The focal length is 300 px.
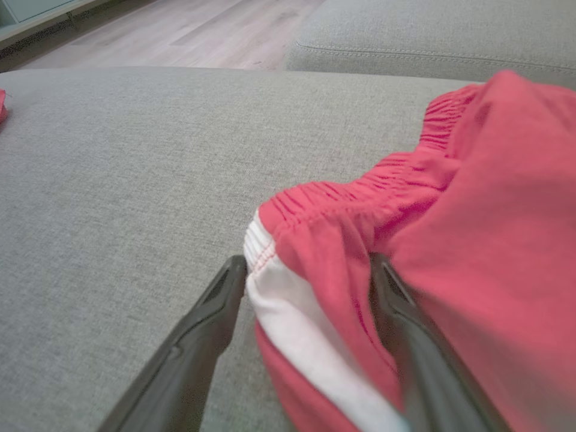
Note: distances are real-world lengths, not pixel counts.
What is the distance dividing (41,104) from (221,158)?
0.224m

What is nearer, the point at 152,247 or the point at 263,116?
the point at 152,247

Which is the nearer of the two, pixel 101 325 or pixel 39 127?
pixel 101 325

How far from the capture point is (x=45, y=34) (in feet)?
6.737

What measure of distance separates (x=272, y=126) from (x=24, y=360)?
17.7 centimetres

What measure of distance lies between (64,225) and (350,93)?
208mm

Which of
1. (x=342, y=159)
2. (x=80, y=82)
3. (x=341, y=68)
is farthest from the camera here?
(x=341, y=68)

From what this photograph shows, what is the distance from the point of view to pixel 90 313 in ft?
0.405

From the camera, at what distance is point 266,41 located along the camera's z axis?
4.831 feet

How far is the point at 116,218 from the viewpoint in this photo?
0.520 ft

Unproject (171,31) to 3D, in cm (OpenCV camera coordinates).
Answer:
(-64.8, -102.5, 173.4)

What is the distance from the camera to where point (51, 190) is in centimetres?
18.3

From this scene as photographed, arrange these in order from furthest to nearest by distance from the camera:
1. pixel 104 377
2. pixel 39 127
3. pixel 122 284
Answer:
pixel 39 127, pixel 122 284, pixel 104 377

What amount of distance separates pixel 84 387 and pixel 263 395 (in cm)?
6.8

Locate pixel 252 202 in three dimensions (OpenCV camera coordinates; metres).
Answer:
(-0.018, -0.007, 0.154)

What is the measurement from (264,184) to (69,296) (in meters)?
0.104

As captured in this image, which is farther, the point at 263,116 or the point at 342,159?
the point at 263,116

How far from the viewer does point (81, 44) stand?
5.809ft

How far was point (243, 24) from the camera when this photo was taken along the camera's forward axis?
1686 mm

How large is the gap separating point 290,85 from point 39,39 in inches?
102.07

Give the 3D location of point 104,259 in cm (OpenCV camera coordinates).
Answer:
(-8.6, 2.1, 14.1)

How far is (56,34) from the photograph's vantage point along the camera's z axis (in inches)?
79.96

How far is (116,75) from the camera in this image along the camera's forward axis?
31.9 centimetres
